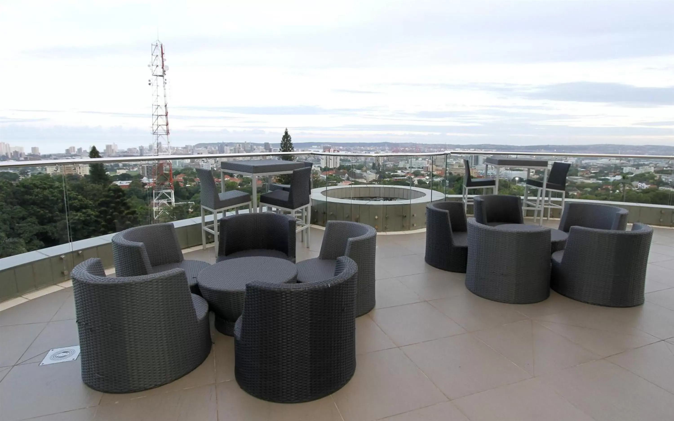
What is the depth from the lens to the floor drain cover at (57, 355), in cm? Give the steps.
Edge pixels: (43, 359), (79, 353)
Actual size parallel to the image plane ≈ 25.9 cm
Apparent size = √((79 - 43)² + (359 - 353)²) = 36 px
Focal length ≈ 380 px
Distance from the camera = focal length × actual size / apparent size = 380 × 25.9 / 36 = 273.4 cm
